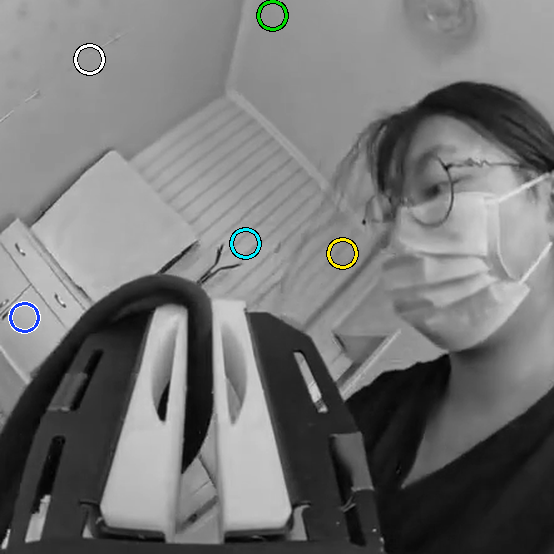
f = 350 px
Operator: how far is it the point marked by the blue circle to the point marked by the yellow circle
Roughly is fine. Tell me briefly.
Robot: 2.8 m
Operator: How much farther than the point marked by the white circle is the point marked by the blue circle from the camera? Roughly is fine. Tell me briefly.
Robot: 0.4 m farther.
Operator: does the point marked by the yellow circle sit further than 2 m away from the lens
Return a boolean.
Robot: true
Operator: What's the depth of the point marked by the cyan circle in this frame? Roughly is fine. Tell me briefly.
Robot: Roughly 3.1 m.
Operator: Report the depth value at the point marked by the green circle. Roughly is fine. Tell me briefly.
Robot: 2.2 m.
